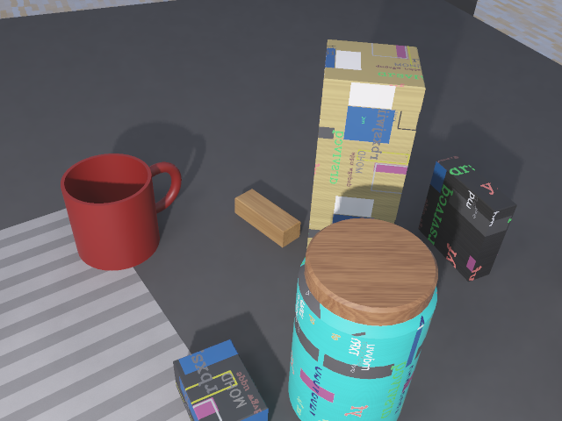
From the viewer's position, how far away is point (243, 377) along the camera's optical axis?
391 mm

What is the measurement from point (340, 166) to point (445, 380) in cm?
18.6

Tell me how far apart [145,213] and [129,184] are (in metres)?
0.058

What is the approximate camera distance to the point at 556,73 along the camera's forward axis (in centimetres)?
87.0

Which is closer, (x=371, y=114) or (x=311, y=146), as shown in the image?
(x=371, y=114)

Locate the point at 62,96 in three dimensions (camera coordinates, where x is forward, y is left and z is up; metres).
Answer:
(0.747, 0.290, 0.152)

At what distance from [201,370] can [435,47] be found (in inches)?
28.52

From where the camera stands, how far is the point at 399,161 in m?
0.428

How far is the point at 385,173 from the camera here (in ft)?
1.432

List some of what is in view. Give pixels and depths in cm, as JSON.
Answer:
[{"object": "box", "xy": [364, 132], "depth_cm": 41.5}, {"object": "mug", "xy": [119, 222], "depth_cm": 47.6}, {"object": "jar", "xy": [360, 321], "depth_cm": 30.8}]

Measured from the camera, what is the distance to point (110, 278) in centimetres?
50.1

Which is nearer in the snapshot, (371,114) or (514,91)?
(371,114)

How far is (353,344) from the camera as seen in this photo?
316mm

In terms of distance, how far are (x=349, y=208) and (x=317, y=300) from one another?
15.6cm

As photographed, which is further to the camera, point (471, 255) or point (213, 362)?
point (471, 255)

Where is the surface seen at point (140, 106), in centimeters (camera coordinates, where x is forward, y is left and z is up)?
(73.5, 18.3, 13.6)

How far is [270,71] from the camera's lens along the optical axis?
0.830m

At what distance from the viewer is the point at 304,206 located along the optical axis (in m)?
0.591
